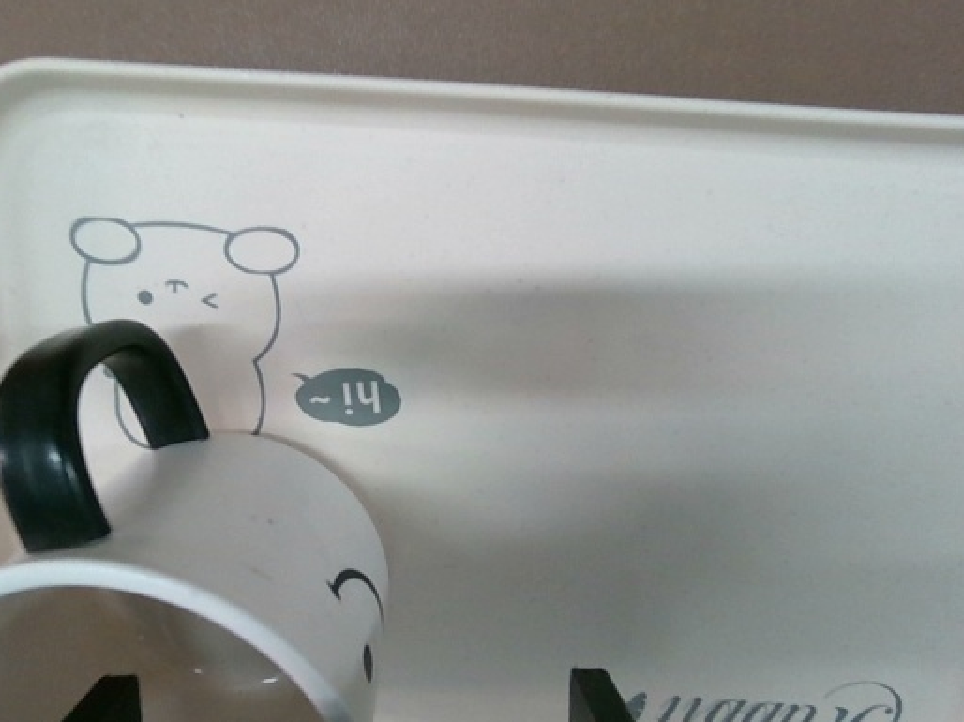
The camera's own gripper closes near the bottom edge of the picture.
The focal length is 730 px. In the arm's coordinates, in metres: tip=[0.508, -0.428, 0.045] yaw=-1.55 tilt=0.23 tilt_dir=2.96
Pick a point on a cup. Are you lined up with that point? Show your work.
Cup: at (175, 593)
Where the gripper would land: (359, 687)
Gap right in the image ≈ -0.026 m
Gap up in the image ≈ 0.045 m
Image right, in the arm's axes = (cos(yaw), sin(yaw)) = (cos(-1.55), sin(-1.55)) = (0.021, -1.000)
Image up, in the arm's axes = (-sin(yaw), cos(yaw)) = (1.000, 0.021)
Move = gap right * image right + gap up * image up = -0.026 * (0.021, -1.000) + 0.045 * (1.000, 0.021) = (0.044, 0.027) m
Goal = tip + move = (0.508, -0.428) + (0.044, 0.027) = (0.552, -0.401) m
Length of the move = sqrt(0.044^2 + 0.027^2) = 0.052 m
Lined up (within 0.02 m)? 0.052 >= 0.02, so no
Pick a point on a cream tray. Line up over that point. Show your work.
Cream tray: at (644, 330)
Where the gripper would land: (359, 687)
Gap right in the image ≈ 0.071 m
Gap up in the image ≈ 0.071 m
Image right, in the arm's axes = (cos(yaw), sin(yaw)) = (cos(-1.55), sin(-1.55)) = (0.021, -1.000)
Image up, in the arm's axes = (-sin(yaw), cos(yaw)) = (1.000, 0.021)
Move = gap right * image right + gap up * image up = 0.071 * (0.021, -1.000) + 0.071 * (1.000, 0.021) = (0.072, -0.070) m
Goal = tip + move = (0.508, -0.428) + (0.072, -0.070) = (0.580, -0.498) m
Length of the move = sqrt(0.072^2 + (-0.070)^2) = 0.100 m
Lined up to begin with (within 0.02 m)? 0.100 >= 0.02, so no
